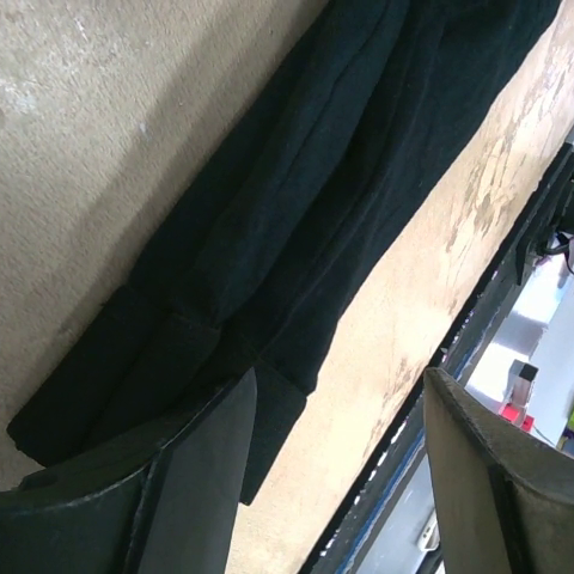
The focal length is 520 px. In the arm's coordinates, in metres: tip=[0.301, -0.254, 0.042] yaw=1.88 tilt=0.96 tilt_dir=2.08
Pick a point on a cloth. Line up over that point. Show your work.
Cloth: at (307, 191)
Spot straight below the gripper: (291, 349)
Offset right in the picture ≈ 0.016 m
Offset up in the picture ≈ 0.045 m
Picture right, in the arm's axes = (cos(yaw), sin(yaw)) = (cos(1.88), sin(1.88)) = (-0.304, 0.953)
Picture up, in the arm's axes = (-sin(yaw), cos(yaw)) = (-0.953, -0.304)
Move = offset right × picture right + offset up × picture up = 0.016 × (-0.304, 0.953) + 0.045 × (-0.953, -0.304) = (-0.048, 0.002) m
Goal = tip + move = (0.301, -0.254) + (-0.048, 0.002) = (0.253, -0.252) m
Distance to move = √((-0.048)² + 0.002²) = 0.048 m
Lined up before moving (within 0.02 m)? 0.048 ≥ 0.02, so no
